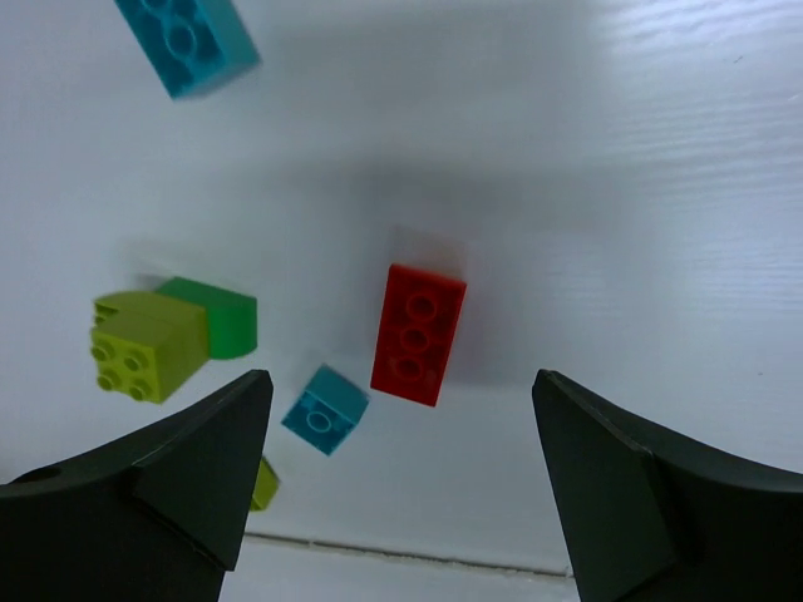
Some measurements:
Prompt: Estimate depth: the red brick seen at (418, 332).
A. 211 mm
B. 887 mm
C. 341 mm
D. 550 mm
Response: A. 211 mm

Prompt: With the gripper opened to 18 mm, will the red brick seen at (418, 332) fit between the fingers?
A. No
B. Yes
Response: A. No

